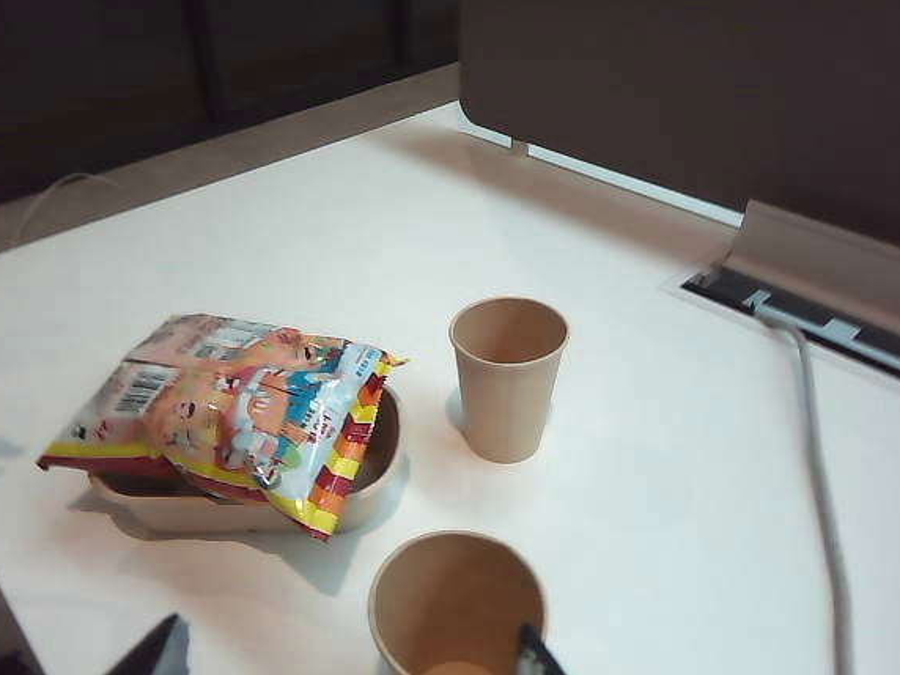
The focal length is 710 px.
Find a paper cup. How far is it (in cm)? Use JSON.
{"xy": [510, 339], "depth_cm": 47.9}
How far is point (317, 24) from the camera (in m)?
3.271
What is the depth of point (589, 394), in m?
0.539
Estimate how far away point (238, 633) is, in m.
0.390
